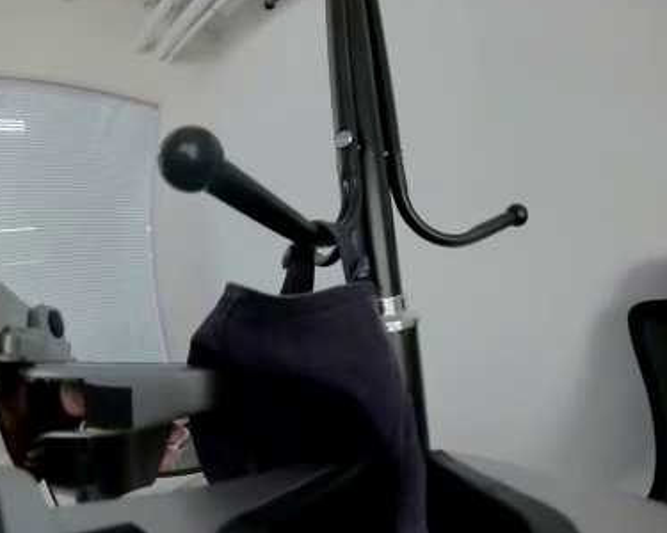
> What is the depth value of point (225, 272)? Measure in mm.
Approximately 1376 mm.
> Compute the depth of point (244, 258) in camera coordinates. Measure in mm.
Approximately 1299 mm.
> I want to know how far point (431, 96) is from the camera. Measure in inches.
Approximately 31.8 in.
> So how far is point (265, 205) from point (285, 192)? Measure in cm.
Approximately 112.9 cm.
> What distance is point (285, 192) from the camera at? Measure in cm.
Approximately 120.3 cm.
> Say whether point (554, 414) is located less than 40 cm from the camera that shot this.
No.
